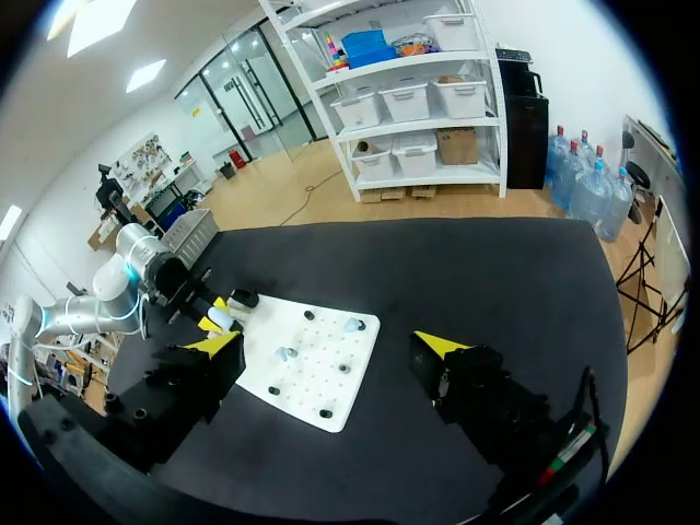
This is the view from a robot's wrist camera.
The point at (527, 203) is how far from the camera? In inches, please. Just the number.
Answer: 45.1
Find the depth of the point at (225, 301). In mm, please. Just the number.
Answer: 434
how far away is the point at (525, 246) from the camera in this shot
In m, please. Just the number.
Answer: 0.266
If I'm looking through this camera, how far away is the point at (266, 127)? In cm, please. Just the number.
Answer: 351.2
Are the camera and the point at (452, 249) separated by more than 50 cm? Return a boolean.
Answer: false
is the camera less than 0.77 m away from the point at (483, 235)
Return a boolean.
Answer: true
